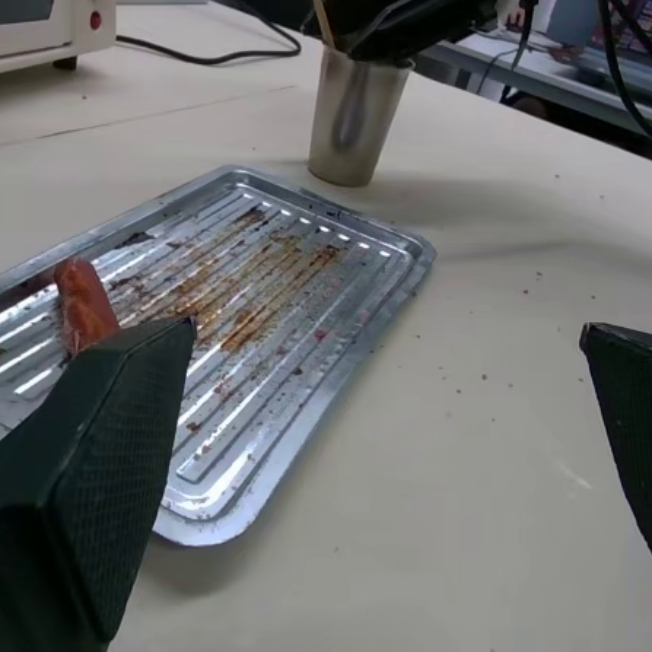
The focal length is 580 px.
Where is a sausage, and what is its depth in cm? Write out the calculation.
Position in the image: (85, 302)
Opposite edges: (60, 311), (107, 293)
Span in pixels = √((107 − 60)² + (311 − 293)²) = 50 px
Physical span ≈ 1.8 cm
Depth = focal length × physical span / span in pixels = 580 × 1.8 / 50 = 20.9 cm
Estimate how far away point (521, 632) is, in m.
0.167
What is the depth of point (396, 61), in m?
0.348
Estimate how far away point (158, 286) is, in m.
0.254
